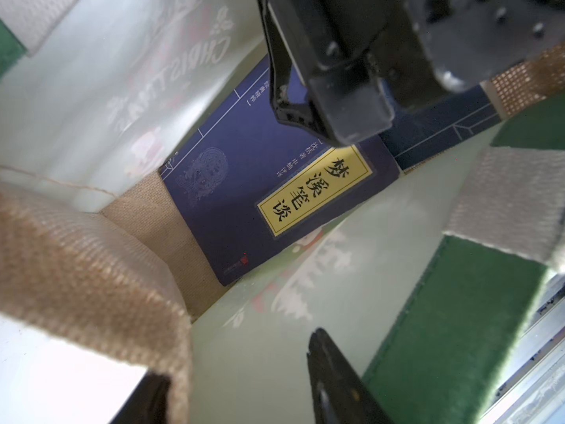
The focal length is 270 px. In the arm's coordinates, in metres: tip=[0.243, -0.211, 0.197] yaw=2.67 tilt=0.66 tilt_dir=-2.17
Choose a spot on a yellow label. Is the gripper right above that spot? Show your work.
Yellow label: at (315, 190)
Where the gripper would land: (230, 278)
Offset right in the picture ≈ 0.072 m
Offset up in the picture ≈ 0.076 m
Picture right, in the arm's axes = (cos(yaw), sin(yaw)) = (cos(2.67), sin(2.67)) = (-0.891, 0.454)
Picture up, in the arm's axes = (-sin(yaw), cos(yaw)) = (-0.454, -0.891)
Move = offset right × picture right + offset up × picture up = 0.072 × (-0.891, 0.454) + 0.076 × (-0.454, -0.891) = (-0.099, -0.035) m
New position = tip + move = (0.243, -0.211) + (-0.099, -0.035) = (0.144, -0.246) m
Length of the move = √((-0.099)² + (-0.035)²) = 0.105 m
Lined up (within 0.02 m)? 0.105 ≥ 0.02, so no
